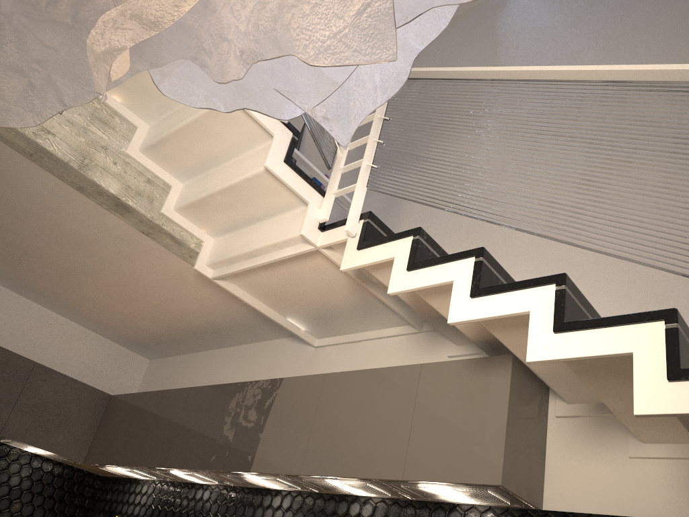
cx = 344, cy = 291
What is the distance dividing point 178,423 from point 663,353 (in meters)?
2.99

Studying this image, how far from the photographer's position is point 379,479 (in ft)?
8.37

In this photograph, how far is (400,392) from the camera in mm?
2697

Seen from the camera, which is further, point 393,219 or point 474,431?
point 393,219

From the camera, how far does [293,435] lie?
3.01 metres

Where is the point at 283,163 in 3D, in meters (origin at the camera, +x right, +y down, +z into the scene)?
(-0.27, -0.57, 2.66)

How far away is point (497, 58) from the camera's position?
13.5 feet

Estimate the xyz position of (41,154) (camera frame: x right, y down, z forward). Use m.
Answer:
(-1.41, -0.64, 2.77)

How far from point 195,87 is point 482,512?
2.22 meters

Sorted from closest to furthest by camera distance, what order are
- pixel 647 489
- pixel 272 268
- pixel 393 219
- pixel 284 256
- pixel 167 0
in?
pixel 167 0 → pixel 647 489 → pixel 284 256 → pixel 272 268 → pixel 393 219

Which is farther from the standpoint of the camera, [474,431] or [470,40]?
[470,40]

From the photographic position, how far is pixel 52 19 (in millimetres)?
696

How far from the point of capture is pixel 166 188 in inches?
125

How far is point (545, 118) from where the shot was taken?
2.11 metres

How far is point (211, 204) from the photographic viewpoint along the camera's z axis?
3029mm

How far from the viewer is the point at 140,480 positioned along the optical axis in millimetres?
4336

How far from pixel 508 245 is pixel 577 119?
4.09 feet

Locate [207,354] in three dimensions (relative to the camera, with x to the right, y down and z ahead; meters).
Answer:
(-1.07, 0.49, 4.64)

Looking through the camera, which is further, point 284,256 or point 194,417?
point 194,417

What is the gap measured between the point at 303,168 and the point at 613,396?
3.53 metres

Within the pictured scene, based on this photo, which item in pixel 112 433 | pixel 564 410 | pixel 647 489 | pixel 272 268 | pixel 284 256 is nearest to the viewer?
pixel 647 489

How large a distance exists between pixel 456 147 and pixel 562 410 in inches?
46.8

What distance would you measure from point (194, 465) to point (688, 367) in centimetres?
271
